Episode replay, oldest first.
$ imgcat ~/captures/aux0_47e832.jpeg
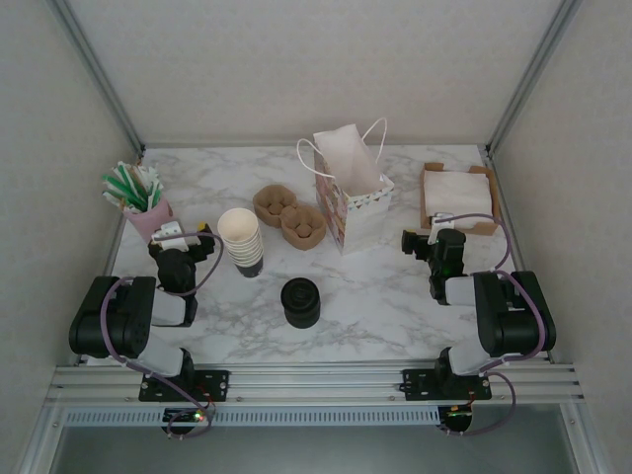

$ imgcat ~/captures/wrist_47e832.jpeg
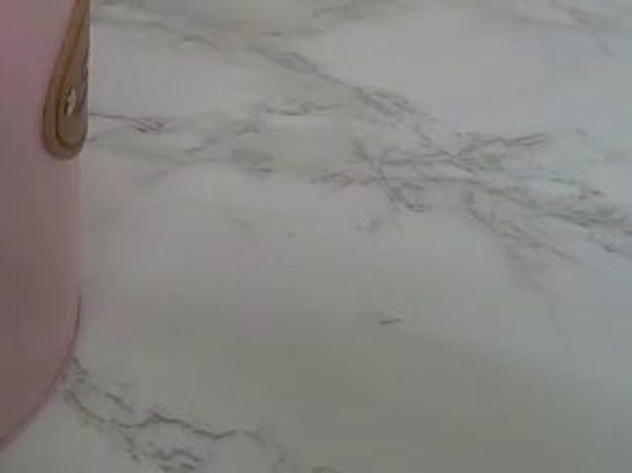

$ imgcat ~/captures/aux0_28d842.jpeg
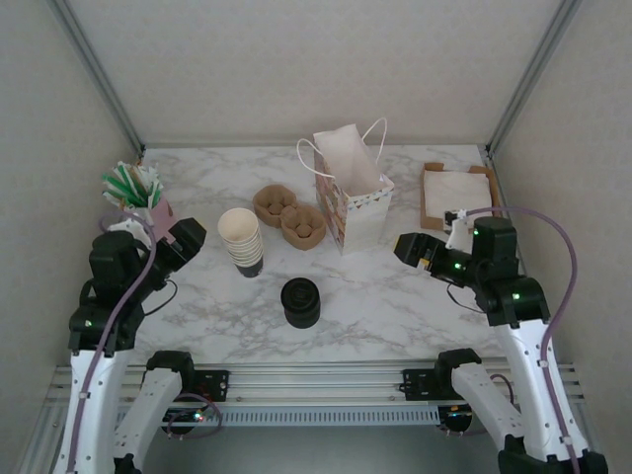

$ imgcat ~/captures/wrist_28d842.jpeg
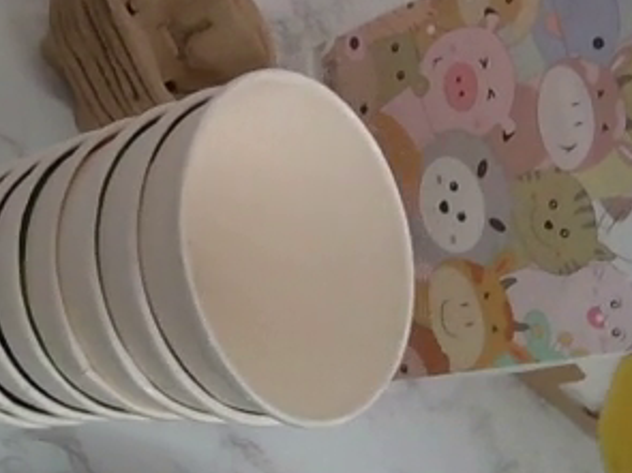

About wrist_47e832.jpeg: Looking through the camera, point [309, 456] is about 212mm away.
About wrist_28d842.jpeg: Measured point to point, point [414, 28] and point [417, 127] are 57mm apart.
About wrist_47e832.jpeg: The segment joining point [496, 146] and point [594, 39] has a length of 107mm.
